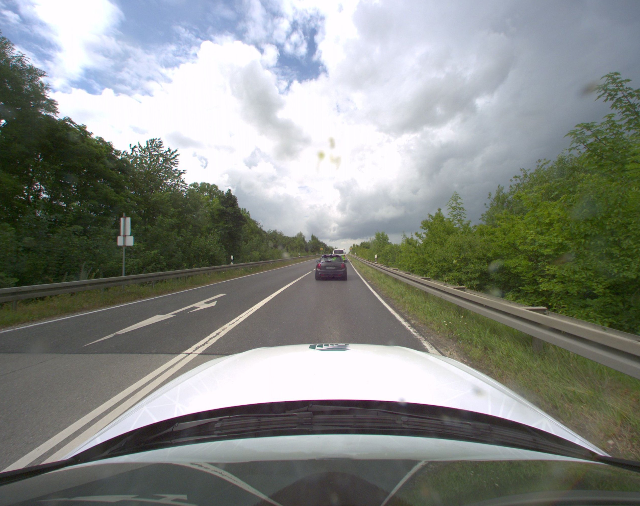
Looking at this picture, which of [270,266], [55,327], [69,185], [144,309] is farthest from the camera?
[270,266]

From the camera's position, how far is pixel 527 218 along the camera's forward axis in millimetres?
5256

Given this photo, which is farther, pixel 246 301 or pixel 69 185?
pixel 69 185

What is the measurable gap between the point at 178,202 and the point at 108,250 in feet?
44.7

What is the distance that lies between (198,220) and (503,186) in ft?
76.0

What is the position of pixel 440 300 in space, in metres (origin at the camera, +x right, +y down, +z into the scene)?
(3.12, 1.22, 6.30)

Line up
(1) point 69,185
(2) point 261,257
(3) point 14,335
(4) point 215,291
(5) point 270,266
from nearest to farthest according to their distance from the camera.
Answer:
(3) point 14,335
(4) point 215,291
(1) point 69,185
(5) point 270,266
(2) point 261,257

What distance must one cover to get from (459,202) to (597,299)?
9.03 meters

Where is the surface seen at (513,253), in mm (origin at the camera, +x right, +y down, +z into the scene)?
(5548, 4, 6876)

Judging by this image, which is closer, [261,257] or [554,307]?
[554,307]

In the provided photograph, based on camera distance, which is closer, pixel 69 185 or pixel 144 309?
pixel 144 309

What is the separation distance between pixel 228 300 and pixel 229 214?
1451cm

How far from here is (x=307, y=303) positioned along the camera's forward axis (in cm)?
737

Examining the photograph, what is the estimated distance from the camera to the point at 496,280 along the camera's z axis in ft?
22.0

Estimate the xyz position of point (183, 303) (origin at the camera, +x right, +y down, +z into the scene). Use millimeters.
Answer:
(-4196, 1524, 7647)

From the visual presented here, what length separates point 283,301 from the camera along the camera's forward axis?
25.5ft

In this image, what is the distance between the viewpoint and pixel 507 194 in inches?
467

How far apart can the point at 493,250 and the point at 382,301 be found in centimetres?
361

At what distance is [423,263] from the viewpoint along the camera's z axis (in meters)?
11.3

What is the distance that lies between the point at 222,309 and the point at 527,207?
862cm

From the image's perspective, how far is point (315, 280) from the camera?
518 inches

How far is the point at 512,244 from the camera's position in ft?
20.5

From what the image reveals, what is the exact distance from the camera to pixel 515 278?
249 inches
